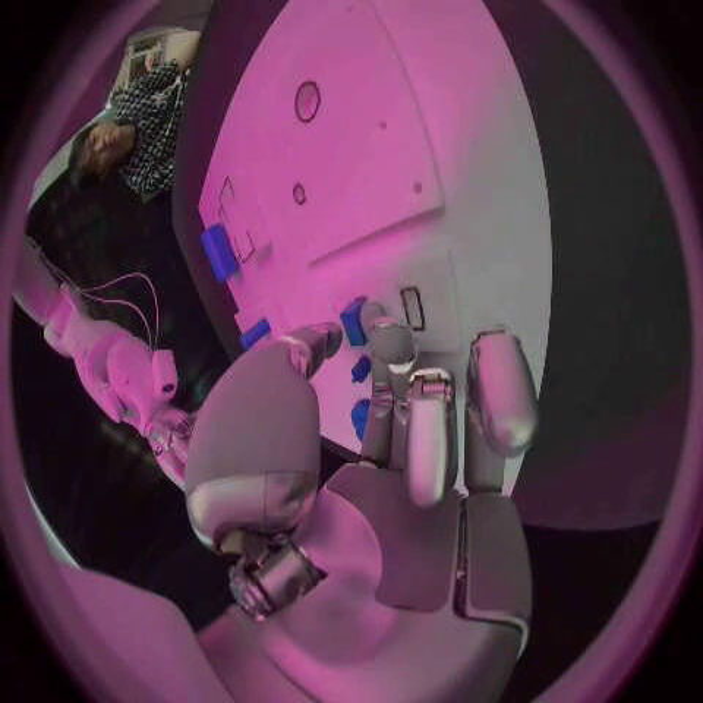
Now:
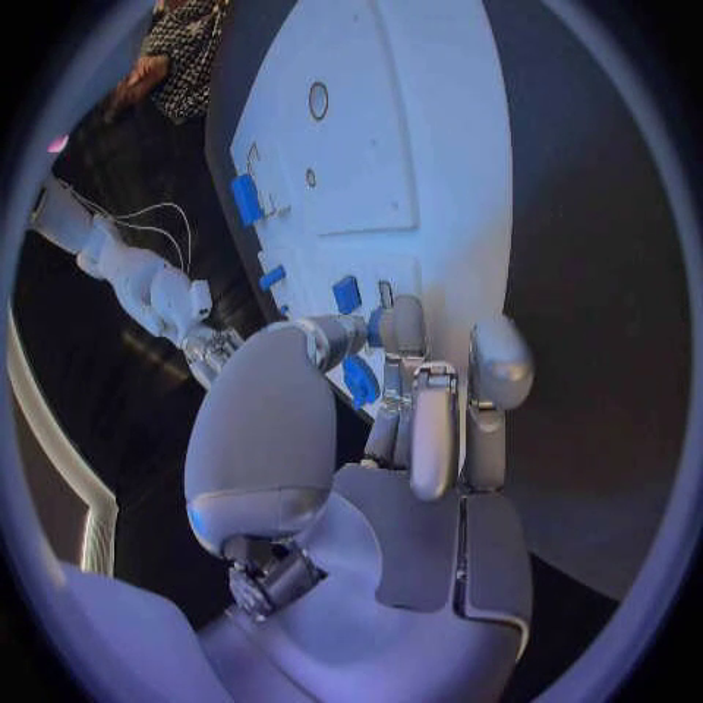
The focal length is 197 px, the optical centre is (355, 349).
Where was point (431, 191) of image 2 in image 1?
[455, 165]
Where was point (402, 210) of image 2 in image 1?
[426, 190]
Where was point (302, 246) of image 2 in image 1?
[289, 286]
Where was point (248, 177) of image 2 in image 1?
[220, 226]
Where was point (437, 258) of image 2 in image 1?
[471, 240]
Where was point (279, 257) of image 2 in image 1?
[260, 309]
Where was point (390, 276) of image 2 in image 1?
[415, 279]
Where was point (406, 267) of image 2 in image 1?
[436, 261]
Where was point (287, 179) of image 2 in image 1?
[268, 209]
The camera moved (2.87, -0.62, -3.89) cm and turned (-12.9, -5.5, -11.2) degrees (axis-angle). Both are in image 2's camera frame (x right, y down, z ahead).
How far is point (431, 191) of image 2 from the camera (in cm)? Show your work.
Same point in image 1: (455, 165)
Lens distortion: too large to triangulate
Depth ~ 9.1 cm
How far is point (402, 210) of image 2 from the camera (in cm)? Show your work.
Same point in image 1: (426, 190)
Lens distortion: too large to triangulate
Depth ~ 10.2 cm
